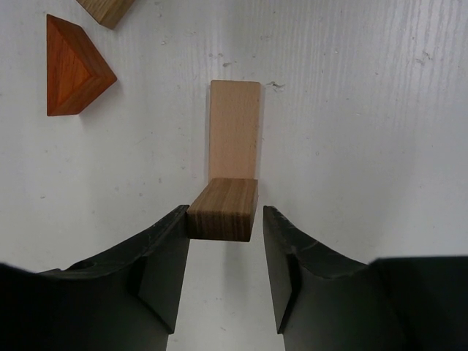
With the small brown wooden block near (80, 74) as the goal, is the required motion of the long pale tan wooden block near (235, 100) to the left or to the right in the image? Left
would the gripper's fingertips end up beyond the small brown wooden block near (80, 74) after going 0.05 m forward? No
